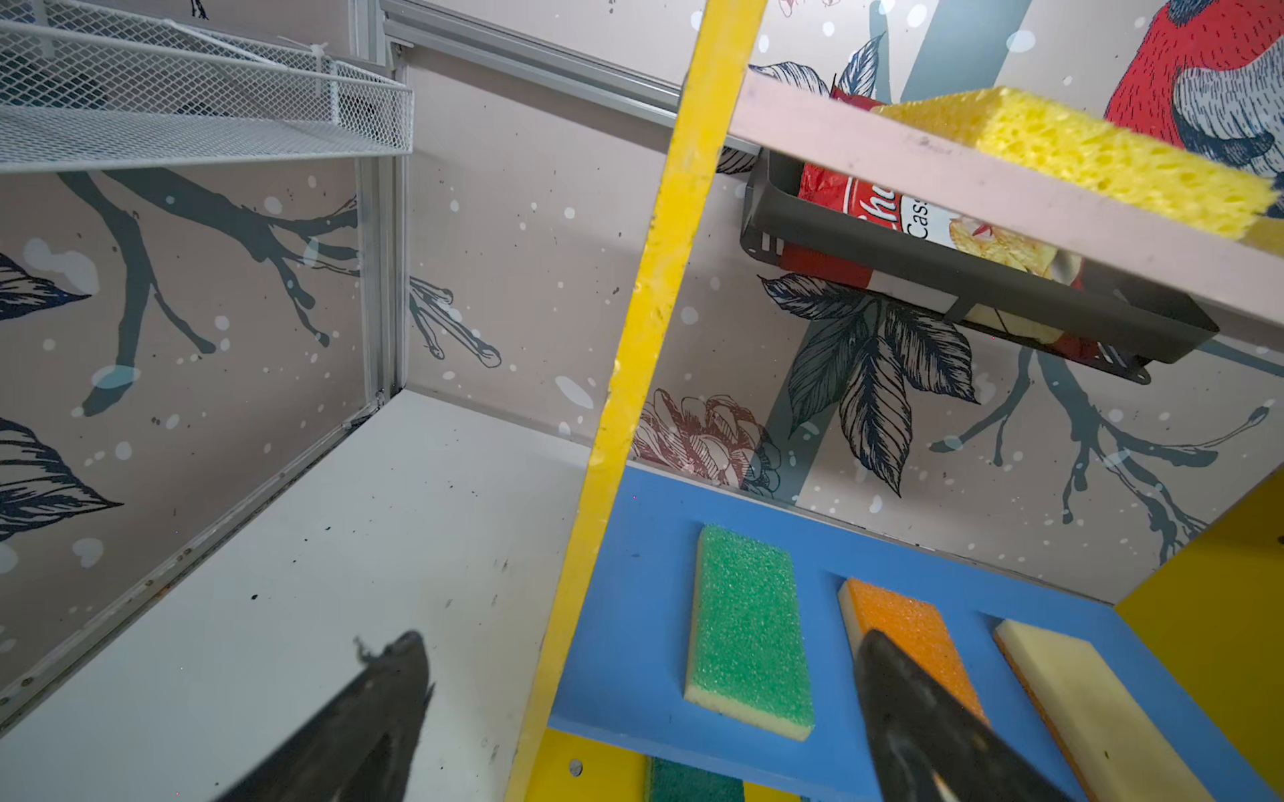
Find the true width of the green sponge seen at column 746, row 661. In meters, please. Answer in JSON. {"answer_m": 0.071}
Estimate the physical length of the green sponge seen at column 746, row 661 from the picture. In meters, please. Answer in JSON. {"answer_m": 0.112}
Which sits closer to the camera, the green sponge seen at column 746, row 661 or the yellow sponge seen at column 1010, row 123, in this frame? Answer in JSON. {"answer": "yellow sponge"}
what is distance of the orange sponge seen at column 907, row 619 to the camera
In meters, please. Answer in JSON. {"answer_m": 0.316}
